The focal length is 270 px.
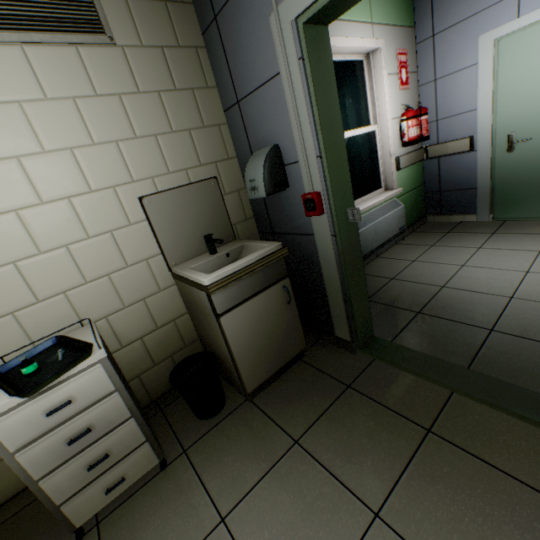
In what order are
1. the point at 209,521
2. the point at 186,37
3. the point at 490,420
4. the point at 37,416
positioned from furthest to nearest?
the point at 186,37, the point at 490,420, the point at 209,521, the point at 37,416

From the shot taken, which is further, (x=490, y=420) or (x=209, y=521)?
(x=490, y=420)

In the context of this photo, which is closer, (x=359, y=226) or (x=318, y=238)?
(x=318, y=238)

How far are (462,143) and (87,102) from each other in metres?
4.20

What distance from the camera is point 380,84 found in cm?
325

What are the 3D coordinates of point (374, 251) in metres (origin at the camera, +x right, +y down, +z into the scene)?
(1.29, -0.23, 3.34)

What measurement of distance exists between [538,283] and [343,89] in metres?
2.73

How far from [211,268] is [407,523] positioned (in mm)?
1648

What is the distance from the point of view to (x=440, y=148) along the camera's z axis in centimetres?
379

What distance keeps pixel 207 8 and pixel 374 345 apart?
2.60 m

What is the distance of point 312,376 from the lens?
1.97 m

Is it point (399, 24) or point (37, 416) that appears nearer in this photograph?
point (37, 416)

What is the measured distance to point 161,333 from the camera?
200 cm

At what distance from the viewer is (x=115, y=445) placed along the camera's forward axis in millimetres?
1392

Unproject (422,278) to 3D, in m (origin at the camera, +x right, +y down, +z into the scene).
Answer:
(1.58, 0.09, 2.81)

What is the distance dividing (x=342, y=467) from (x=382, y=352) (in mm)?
855

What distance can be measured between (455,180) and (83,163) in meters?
4.43

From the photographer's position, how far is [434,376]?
5.48 ft

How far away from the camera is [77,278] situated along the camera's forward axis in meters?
1.64

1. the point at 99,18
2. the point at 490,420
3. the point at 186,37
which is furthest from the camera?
the point at 186,37

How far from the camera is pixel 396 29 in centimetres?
327

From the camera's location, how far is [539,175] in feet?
10.5

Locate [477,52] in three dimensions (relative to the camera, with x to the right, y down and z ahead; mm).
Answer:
(2429, -2548, 3166)
